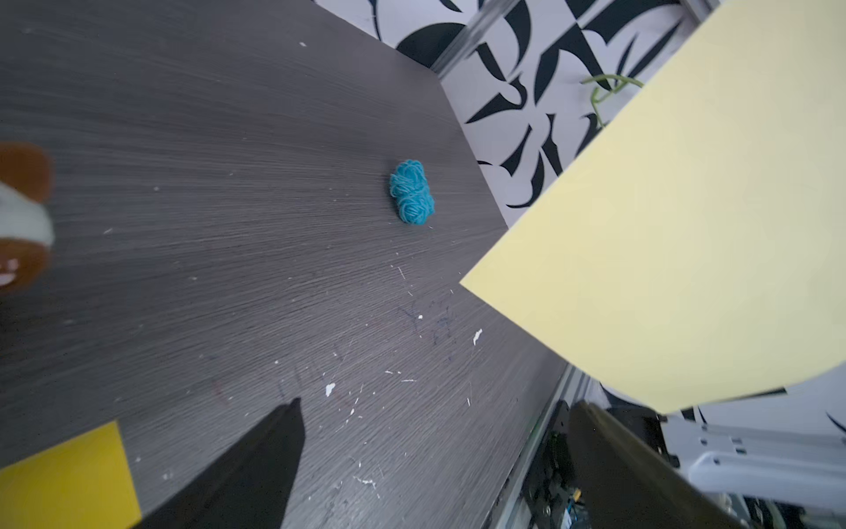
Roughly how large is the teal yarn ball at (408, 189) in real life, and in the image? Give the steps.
Actual span ≈ 9.0 cm
Edges: (400, 163), (420, 224)
Span in pixels = sqrt((420 - 400)^2 + (224 - 163)^2) = 64 px
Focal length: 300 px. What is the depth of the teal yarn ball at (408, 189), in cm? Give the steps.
Distance = focal length * actual span / span in pixels = 300 * 9.0 / 64 = 42.2 cm
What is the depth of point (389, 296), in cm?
34.8
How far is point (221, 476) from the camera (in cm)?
6.6
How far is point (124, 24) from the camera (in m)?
0.253
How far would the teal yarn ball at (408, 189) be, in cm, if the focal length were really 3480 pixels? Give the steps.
Distance = focal length * actual span / span in pixels = 3480 * 9.0 / 64 = 489.4 cm
